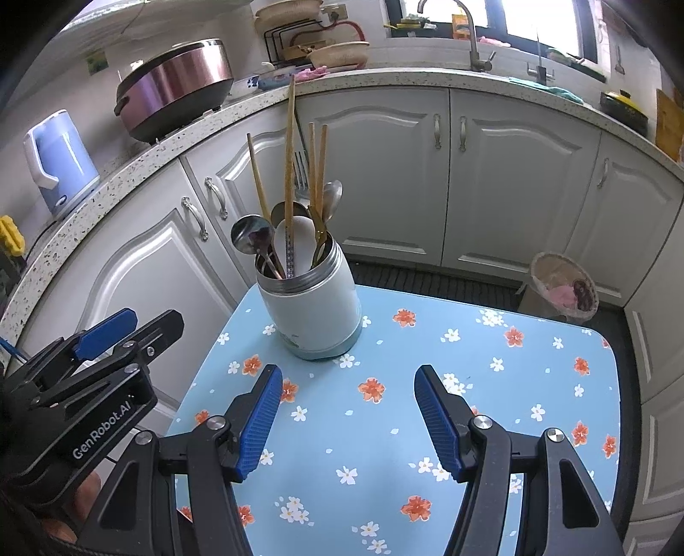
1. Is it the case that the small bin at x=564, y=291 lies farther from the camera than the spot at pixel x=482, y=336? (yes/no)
Yes.
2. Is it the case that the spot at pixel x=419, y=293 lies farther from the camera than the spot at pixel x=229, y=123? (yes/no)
Yes.
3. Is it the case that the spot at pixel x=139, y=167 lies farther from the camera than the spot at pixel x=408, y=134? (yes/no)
No.
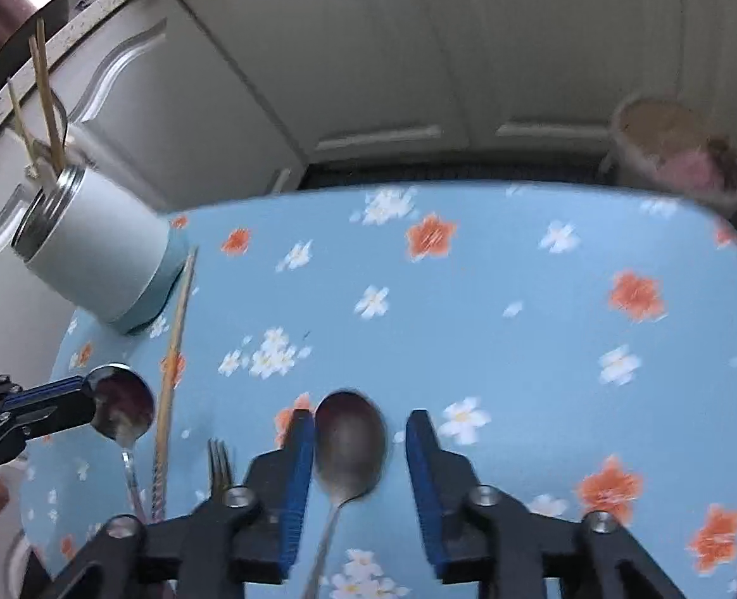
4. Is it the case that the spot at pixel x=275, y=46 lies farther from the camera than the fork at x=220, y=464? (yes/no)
Yes.
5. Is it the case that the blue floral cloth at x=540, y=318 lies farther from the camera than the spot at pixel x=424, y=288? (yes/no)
No.
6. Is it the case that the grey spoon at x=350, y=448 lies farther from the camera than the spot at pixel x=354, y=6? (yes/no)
No.
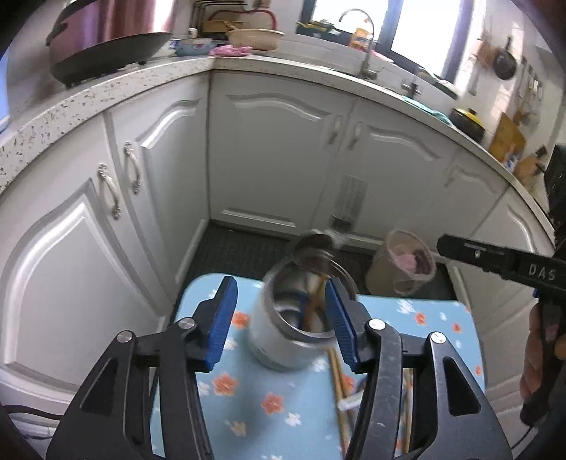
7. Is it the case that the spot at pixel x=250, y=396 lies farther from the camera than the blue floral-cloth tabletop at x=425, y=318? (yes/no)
No.
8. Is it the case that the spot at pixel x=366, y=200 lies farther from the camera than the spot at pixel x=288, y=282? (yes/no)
Yes.
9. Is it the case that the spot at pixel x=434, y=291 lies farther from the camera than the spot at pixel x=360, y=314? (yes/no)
Yes.
